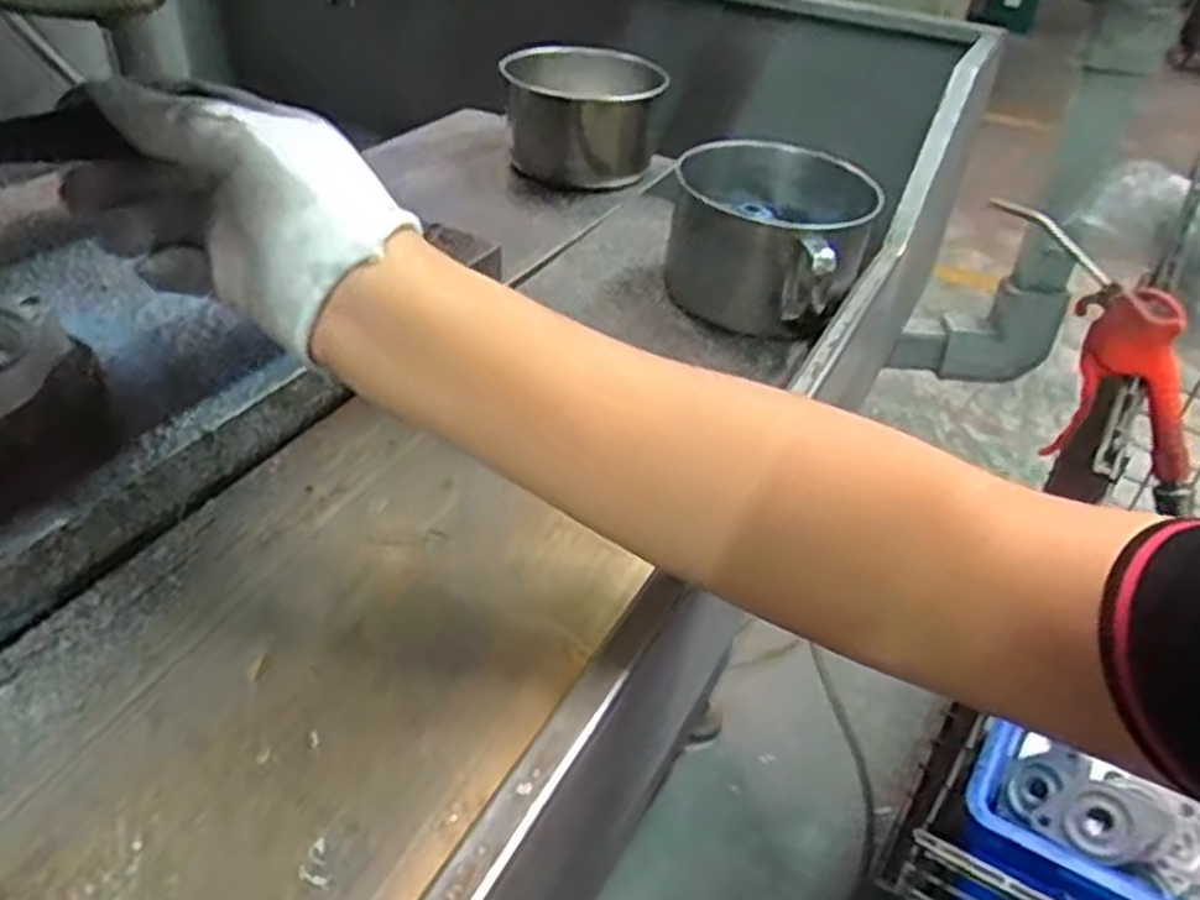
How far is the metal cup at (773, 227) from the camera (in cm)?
64.2
